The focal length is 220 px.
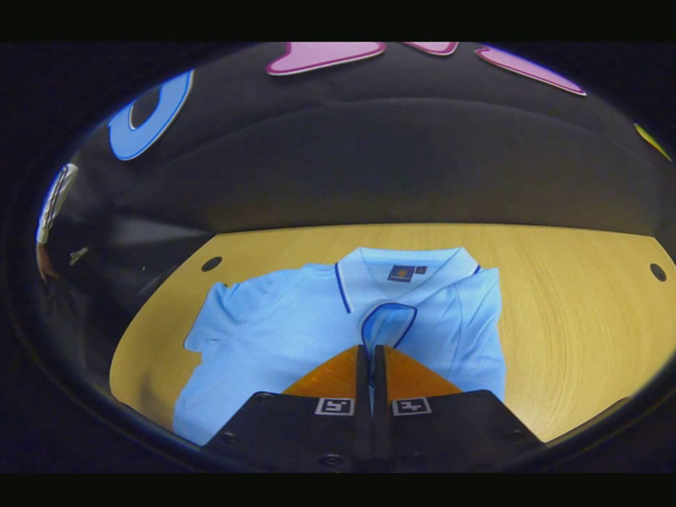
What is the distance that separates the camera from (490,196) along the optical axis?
0.797 feet

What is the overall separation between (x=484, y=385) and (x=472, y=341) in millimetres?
53

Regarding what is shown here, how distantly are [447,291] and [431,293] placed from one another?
0.73 inches

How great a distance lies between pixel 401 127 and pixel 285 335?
30.3cm

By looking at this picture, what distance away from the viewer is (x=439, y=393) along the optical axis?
0.066 metres

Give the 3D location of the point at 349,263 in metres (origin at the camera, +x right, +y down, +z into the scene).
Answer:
(0.016, 0.015, 0.292)

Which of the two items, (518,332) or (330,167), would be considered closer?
(518,332)

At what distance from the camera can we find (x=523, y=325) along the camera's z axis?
0.137 m

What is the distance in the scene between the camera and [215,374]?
0.181 m

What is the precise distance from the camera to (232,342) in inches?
8.70

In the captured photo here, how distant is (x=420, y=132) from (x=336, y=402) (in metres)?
0.284

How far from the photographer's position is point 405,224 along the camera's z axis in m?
0.350

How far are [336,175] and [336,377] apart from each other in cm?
28.6

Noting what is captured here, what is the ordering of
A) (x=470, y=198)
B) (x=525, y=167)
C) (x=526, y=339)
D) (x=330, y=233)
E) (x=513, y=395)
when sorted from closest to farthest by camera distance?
1. (x=513, y=395)
2. (x=526, y=339)
3. (x=525, y=167)
4. (x=470, y=198)
5. (x=330, y=233)

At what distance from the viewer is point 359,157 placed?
25.5cm

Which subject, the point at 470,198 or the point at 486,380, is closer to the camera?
the point at 486,380

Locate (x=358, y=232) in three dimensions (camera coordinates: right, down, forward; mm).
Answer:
(35, -40, 363)

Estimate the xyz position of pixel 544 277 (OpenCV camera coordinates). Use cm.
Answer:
(26.5, 2.7, 17.1)

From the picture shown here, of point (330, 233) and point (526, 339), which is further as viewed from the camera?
point (330, 233)

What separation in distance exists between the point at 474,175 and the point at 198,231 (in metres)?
0.708

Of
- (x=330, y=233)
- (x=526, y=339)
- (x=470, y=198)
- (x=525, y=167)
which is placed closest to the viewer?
(x=526, y=339)

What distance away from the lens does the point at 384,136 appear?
216 millimetres

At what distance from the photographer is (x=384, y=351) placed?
0.410 ft
